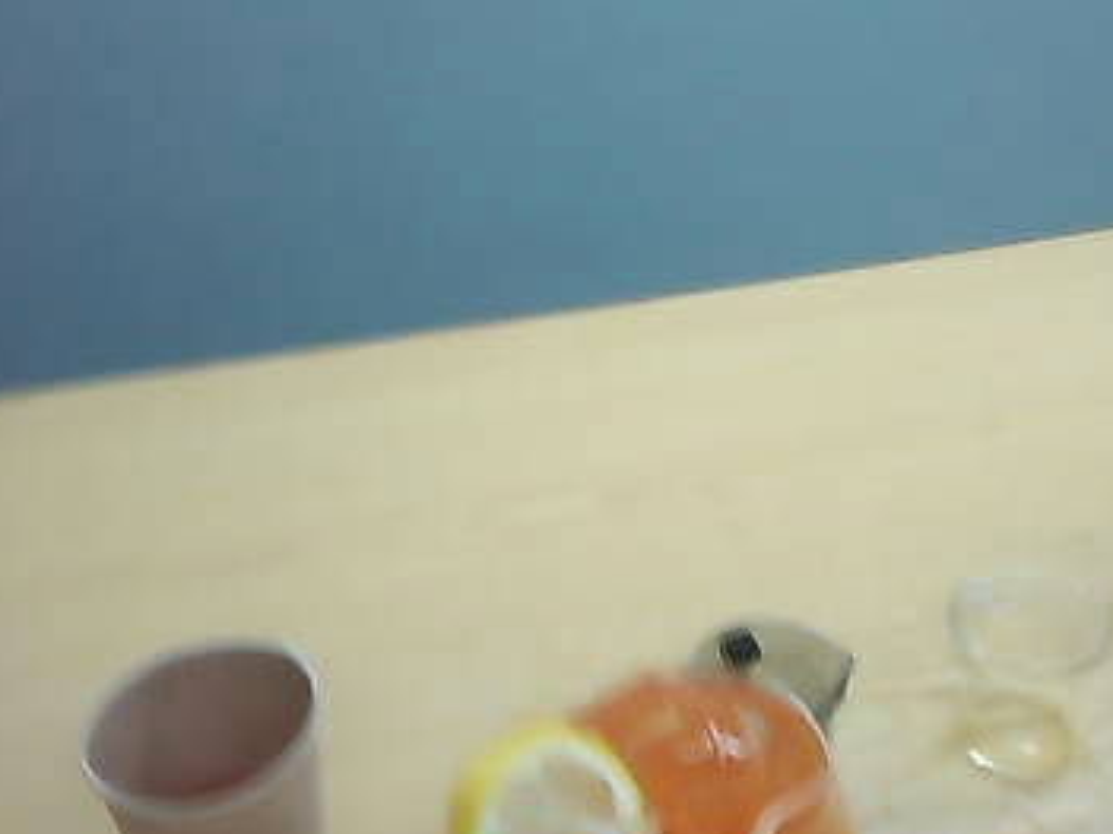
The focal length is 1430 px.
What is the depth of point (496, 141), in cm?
191.6
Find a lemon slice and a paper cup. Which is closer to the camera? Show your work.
Lemon slice: pixel (550, 829), depth ≈ 29.3 cm
Paper cup: pixel (198, 749), depth ≈ 50.1 cm
Comparison: 29.3 < 50.1
Closer: lemon slice
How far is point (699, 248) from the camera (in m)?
2.128
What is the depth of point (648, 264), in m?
2.108
